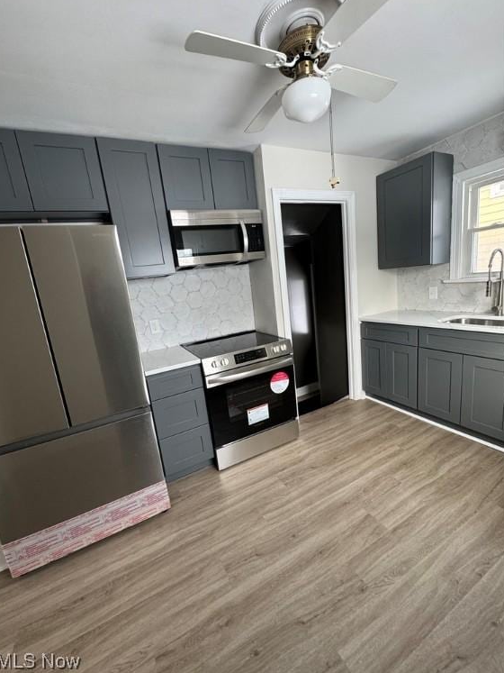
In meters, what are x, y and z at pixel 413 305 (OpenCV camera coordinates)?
(1.72, -0.33, 2.94)

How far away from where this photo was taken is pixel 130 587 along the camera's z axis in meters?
1.37

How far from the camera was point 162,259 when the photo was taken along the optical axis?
203 centimetres

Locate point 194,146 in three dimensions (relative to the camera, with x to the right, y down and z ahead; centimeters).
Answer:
(-43, -143, 206)

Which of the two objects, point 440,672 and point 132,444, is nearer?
point 440,672

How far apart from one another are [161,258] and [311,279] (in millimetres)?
1671

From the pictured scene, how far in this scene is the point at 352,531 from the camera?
5.01 ft

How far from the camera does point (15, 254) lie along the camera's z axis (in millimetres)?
1288

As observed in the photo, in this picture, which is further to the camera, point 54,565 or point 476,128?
point 476,128

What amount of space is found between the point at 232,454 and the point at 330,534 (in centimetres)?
87

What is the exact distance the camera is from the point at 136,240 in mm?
1927

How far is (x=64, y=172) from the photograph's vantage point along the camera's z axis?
1.69 m

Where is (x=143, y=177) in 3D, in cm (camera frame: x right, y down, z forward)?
(-76, -111, 191)

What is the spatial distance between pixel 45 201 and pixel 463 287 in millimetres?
3288

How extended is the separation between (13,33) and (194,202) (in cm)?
116

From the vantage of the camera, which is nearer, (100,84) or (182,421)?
(100,84)

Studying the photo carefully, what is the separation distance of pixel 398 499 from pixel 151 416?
160 cm

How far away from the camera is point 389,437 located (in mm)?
2284

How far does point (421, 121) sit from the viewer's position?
2.09 metres

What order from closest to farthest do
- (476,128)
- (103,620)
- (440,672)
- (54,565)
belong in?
1. (440,672)
2. (103,620)
3. (54,565)
4. (476,128)

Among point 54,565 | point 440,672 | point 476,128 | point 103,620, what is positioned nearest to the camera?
point 440,672

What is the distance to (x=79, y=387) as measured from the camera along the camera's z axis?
1487 mm

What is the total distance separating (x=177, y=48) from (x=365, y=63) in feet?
3.09
